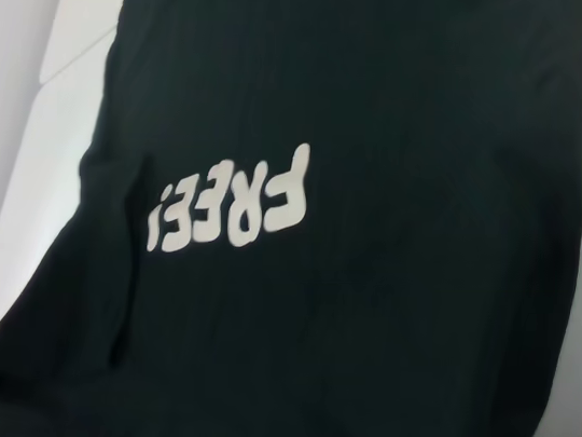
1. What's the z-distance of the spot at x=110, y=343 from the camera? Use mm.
457mm
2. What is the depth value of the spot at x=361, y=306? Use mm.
281mm
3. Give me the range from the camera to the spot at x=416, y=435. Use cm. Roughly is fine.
24cm
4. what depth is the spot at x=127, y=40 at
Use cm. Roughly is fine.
62cm
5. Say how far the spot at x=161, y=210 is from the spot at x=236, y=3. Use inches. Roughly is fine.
6in
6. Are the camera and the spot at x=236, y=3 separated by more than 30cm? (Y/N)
Y
